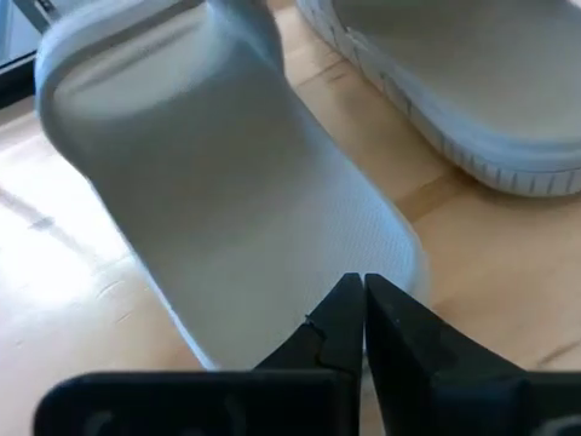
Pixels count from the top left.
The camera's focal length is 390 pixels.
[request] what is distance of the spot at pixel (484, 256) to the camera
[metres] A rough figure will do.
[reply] Approximately 0.14 m.
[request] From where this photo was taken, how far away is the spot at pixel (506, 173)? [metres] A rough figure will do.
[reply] The camera is 0.14 m from the spot at pixel (506, 173).
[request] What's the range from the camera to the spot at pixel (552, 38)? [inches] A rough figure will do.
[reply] The camera is 7 in from the spot at pixel (552, 38).
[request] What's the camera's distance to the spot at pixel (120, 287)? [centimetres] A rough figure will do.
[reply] That's 19 cm.
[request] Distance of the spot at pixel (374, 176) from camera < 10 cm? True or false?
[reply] false
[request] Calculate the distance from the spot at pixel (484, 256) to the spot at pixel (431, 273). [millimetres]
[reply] Straight line: 22 mm.
